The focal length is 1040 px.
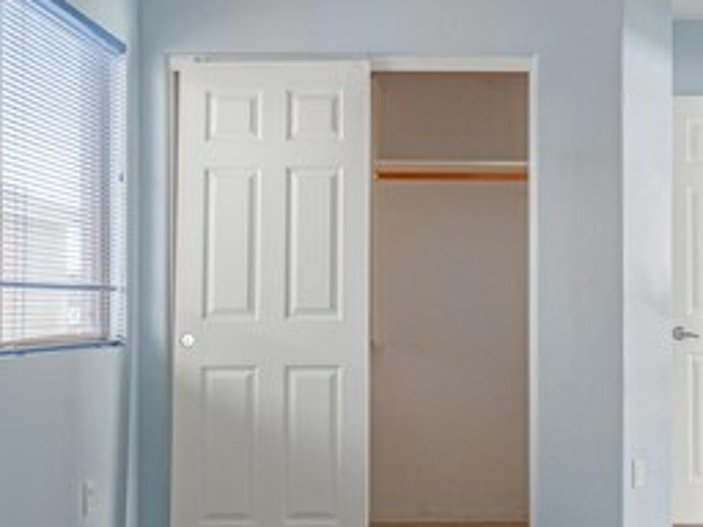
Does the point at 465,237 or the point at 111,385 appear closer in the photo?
the point at 111,385

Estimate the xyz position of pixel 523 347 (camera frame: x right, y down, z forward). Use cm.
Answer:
(83, 40, 491)

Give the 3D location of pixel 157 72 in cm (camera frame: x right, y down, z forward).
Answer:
(-75, -76, 431)

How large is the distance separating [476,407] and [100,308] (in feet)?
5.98

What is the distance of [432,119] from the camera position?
4925 mm

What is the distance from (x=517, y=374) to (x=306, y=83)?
172 cm

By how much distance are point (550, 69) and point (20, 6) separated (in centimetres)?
195

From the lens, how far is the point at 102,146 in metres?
4.06

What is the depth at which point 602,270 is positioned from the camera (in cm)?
407

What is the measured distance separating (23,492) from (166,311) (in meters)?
1.13

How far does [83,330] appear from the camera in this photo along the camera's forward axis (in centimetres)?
388

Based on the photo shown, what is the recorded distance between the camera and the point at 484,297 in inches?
194

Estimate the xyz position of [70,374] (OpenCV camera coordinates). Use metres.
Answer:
(-0.92, 0.37, 3.62)

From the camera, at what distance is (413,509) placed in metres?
4.93

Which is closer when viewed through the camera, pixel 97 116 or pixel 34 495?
pixel 34 495

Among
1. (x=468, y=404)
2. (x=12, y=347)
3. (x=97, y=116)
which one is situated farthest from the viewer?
(x=468, y=404)

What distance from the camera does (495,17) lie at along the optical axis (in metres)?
4.16

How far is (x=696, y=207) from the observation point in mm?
4652

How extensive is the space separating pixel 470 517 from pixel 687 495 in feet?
3.36

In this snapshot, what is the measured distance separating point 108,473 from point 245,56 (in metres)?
1.70

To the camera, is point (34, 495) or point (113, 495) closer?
point (34, 495)

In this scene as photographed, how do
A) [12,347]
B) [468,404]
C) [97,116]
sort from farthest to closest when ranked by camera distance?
[468,404] → [97,116] → [12,347]

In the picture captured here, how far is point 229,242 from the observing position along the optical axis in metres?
4.18
